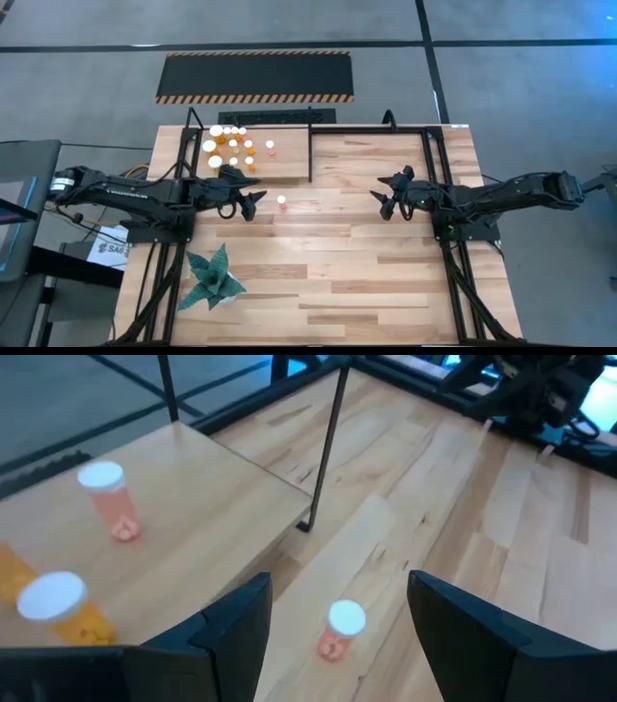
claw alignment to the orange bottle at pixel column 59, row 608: Left 13.1 centimetres, down 2.9 centimetres
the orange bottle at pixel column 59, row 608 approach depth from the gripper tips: 2.9 centimetres
